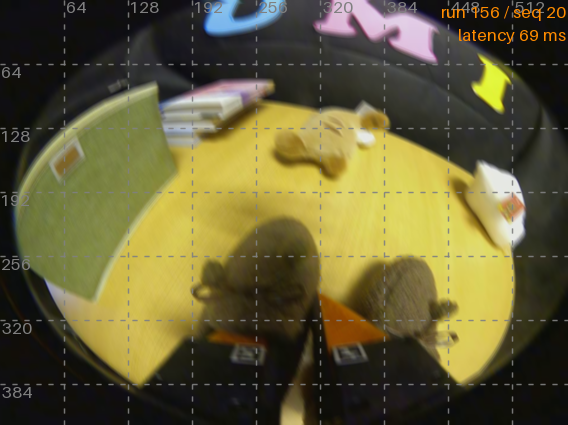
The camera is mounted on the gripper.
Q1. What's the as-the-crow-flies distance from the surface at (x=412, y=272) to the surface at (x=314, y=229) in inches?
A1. 5.0

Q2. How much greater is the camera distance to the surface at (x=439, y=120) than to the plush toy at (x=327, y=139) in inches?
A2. 4.3

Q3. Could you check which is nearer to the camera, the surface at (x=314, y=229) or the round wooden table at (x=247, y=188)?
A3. surface at (x=314, y=229)

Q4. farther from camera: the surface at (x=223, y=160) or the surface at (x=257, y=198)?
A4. surface at (x=223, y=160)

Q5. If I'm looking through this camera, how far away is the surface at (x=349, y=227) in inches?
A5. 9.2

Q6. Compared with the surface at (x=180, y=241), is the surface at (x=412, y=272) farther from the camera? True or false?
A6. False

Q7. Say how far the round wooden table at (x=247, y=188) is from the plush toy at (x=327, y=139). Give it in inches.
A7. 5.8

